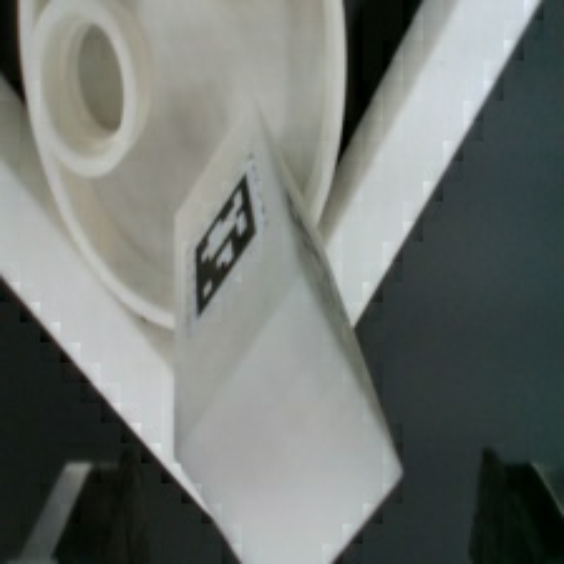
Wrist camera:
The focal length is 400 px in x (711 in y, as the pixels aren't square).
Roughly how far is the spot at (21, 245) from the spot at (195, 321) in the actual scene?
~7.7 centimetres
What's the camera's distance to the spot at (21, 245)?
~13.6 centimetres
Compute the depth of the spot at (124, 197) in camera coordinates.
~15.4 centimetres
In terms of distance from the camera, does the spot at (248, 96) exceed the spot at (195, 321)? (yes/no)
yes
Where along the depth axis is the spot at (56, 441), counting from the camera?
~18.0 centimetres
